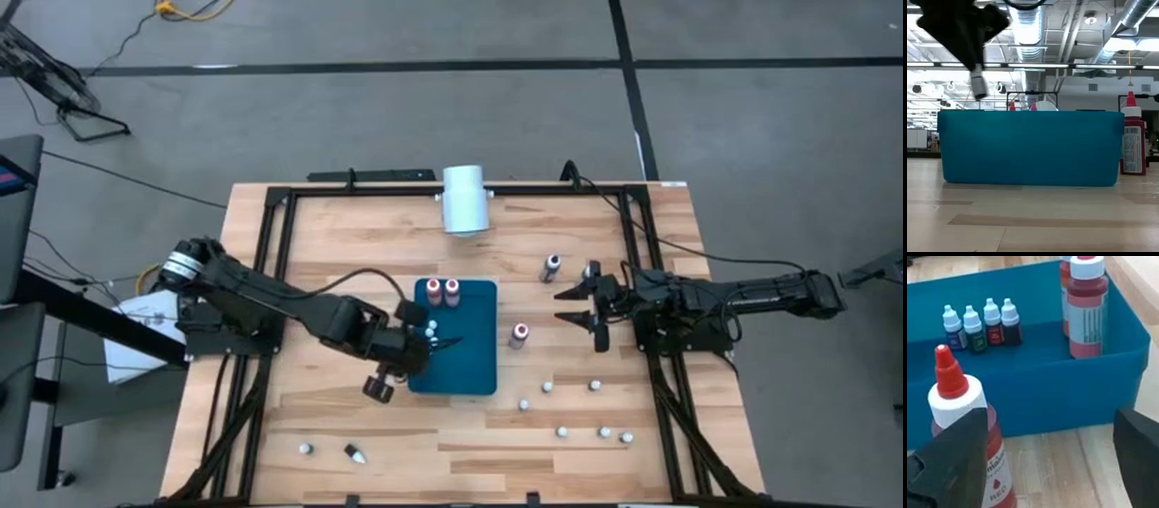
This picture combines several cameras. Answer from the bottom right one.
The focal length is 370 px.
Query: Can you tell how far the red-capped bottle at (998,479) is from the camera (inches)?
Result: It's 8.2 in away.
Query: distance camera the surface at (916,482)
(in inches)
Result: That's 2.5 in.
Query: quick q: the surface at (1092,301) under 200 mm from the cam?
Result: no
